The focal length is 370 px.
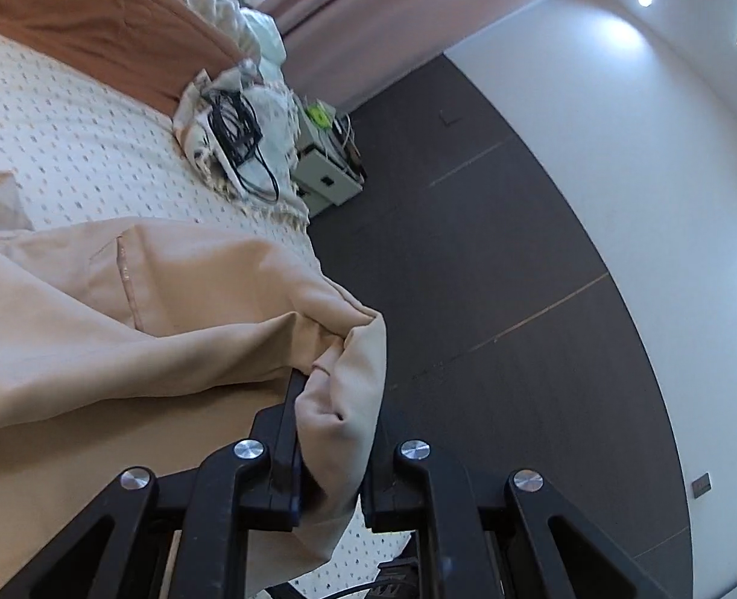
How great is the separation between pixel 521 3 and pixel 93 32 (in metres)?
1.872

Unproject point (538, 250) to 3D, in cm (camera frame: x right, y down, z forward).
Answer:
(63.1, -17.4, 126.1)

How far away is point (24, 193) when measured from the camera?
249 millimetres

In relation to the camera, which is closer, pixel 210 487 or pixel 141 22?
pixel 210 487

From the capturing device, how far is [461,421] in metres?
1.243

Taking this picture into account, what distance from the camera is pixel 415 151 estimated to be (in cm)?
156.9

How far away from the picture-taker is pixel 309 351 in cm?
11.4

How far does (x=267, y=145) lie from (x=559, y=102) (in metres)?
1.340

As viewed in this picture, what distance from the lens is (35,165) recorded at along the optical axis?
0.270 m

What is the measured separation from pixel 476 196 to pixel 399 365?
0.730 metres

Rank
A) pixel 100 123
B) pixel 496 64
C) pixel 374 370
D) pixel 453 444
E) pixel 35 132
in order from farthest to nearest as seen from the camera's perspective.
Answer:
pixel 496 64 → pixel 453 444 → pixel 100 123 → pixel 35 132 → pixel 374 370

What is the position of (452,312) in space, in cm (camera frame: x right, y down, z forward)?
(31.2, 4.8, 134.8)

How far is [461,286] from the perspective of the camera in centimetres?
135.9

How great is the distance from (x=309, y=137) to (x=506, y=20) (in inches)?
51.73

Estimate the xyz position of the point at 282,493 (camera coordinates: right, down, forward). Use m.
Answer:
(-0.017, 0.041, 0.069)

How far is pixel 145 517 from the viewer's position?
5.2 centimetres

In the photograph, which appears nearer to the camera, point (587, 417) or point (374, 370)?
point (374, 370)

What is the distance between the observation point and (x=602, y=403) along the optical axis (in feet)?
3.447

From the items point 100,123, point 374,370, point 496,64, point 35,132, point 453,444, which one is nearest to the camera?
point 374,370

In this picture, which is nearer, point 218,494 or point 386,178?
point 218,494

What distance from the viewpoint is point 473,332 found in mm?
1299

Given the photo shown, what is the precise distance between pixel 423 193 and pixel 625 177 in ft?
2.881

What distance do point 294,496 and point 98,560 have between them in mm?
44
